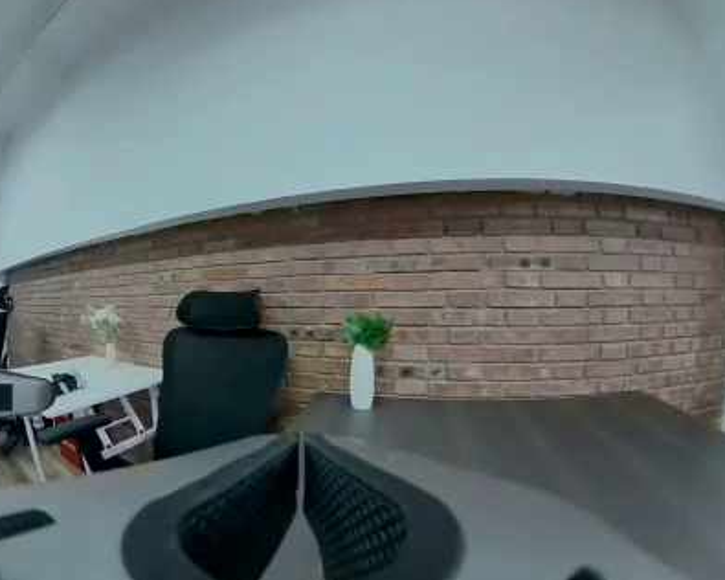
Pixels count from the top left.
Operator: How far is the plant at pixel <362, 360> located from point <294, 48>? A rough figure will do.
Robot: I get 120 centimetres.
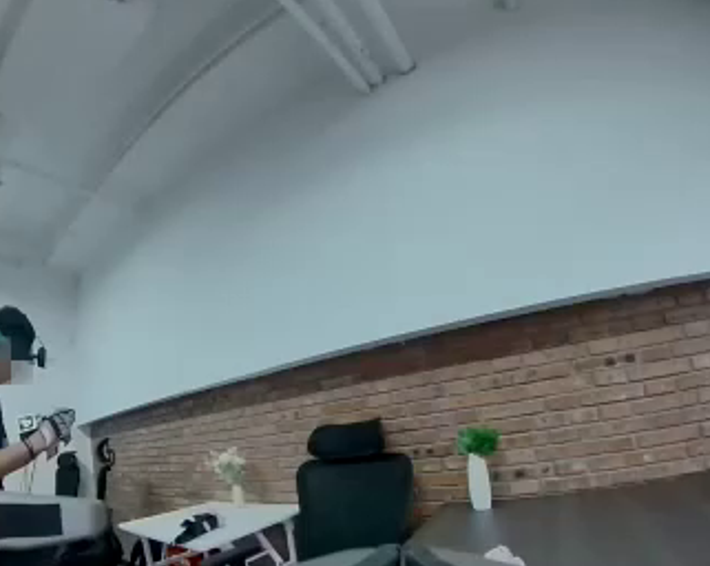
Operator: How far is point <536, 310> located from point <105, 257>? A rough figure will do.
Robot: I get 404 centimetres.
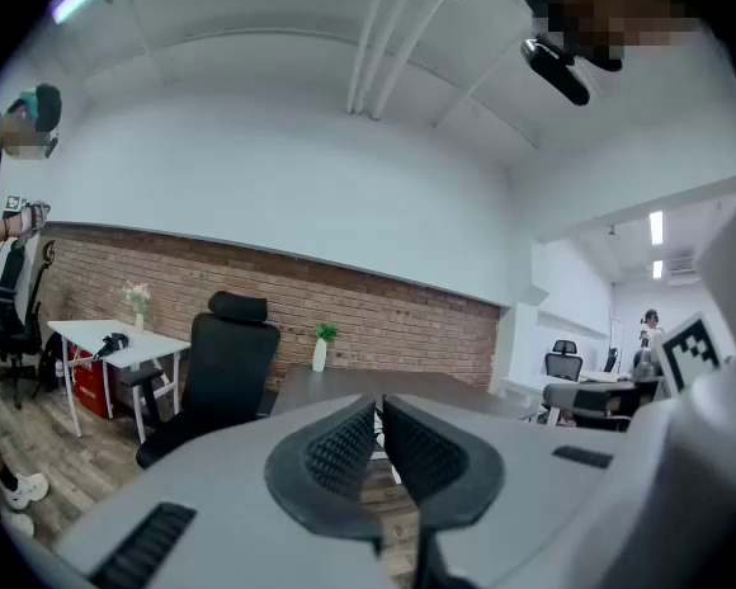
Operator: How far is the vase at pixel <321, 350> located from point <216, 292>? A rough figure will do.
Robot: I get 73 centimetres.
